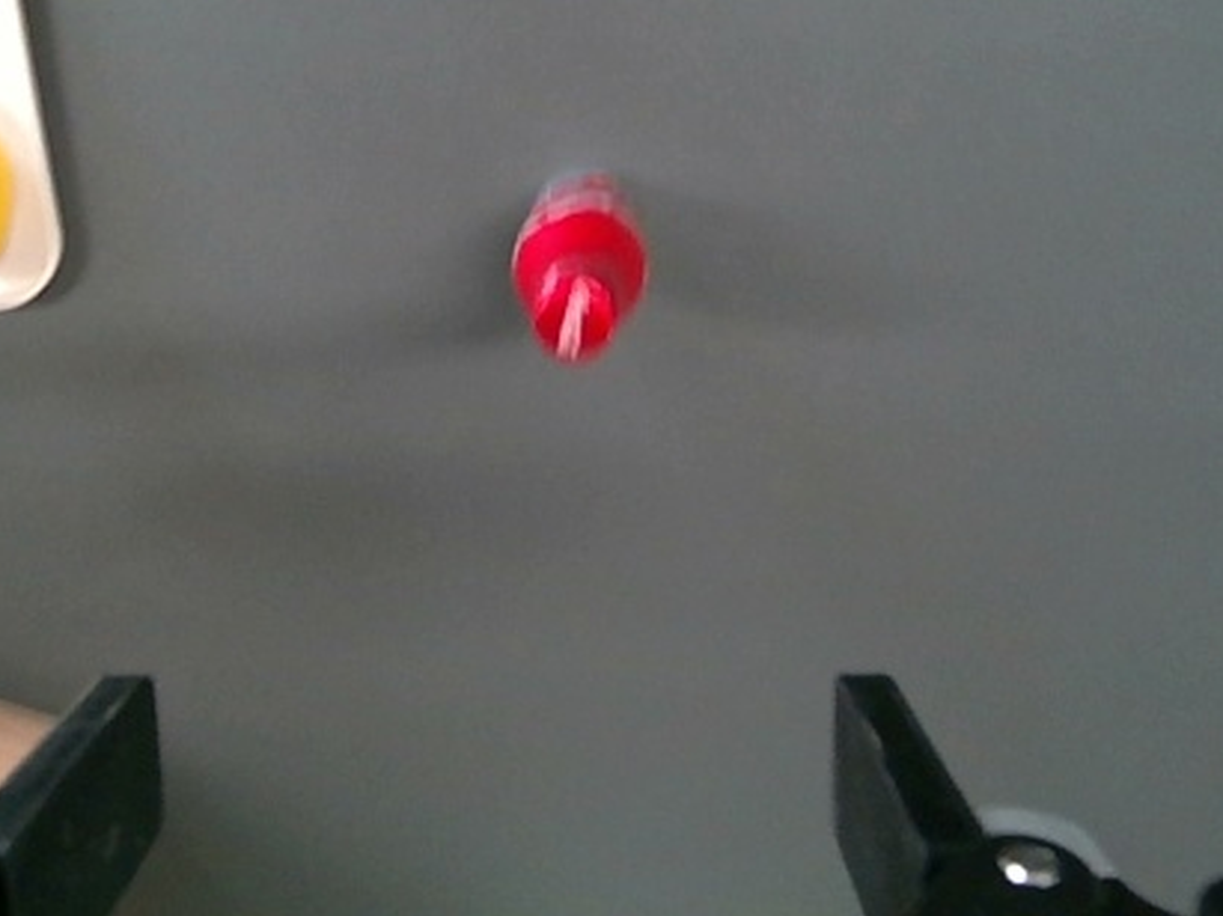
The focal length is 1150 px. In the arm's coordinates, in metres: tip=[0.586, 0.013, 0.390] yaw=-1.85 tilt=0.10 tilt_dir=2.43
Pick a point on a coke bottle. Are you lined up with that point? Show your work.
Coke bottle: pixel (575, 269)
Going straight down, the gripper lands at: (560, 292)
Offset right in the picture ≈ 0.005 m
Offset up in the picture ≈ 0.007 m
Picture right, in the arm's axes = (cos(yaw), sin(yaw)) = (cos(-1.85), sin(-1.85)) = (-0.276, -0.961)
Picture up, in the arm's axes = (-sin(yaw), cos(yaw)) = (0.961, -0.276)
Move = offset right * picture right + offset up * picture up = 0.005 * (-0.276, -0.961) + 0.007 * (0.961, -0.276) = (0.005, -0.007) m
New position = tip + move = (0.586, 0.013) + (0.005, -0.007) = (0.591, 0.006) m
Distance to move = sqrt(0.005^2 + (-0.007)^2) = 0.009 m
Lined up (within 0.02 m)? 0.009 < 0.02, so yes
